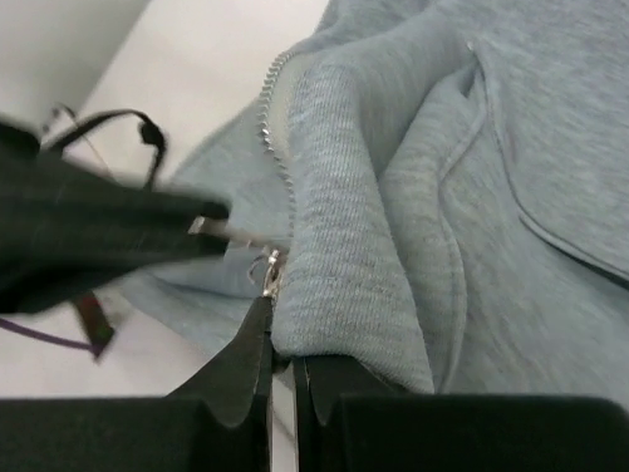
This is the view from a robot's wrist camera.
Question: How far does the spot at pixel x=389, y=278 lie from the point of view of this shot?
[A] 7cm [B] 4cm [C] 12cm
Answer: [C] 12cm

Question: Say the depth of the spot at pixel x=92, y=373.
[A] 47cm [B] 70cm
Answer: [A] 47cm

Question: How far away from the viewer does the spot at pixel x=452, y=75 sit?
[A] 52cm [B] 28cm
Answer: [B] 28cm

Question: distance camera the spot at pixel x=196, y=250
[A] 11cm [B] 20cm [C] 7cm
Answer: [A] 11cm

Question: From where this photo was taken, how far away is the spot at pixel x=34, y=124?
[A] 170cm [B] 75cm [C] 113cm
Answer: [B] 75cm

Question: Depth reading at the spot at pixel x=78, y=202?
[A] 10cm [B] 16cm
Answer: [A] 10cm

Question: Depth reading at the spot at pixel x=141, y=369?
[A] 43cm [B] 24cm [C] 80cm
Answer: [A] 43cm

